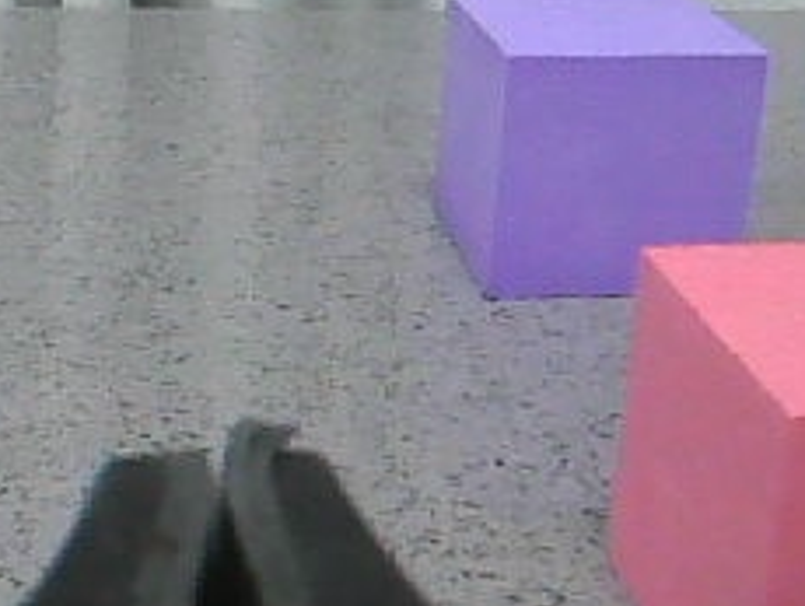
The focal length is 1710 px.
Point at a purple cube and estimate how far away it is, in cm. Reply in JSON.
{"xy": [600, 113], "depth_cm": 39.0}
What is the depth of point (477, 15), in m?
0.419
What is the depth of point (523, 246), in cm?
40.0
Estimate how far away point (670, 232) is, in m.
0.401
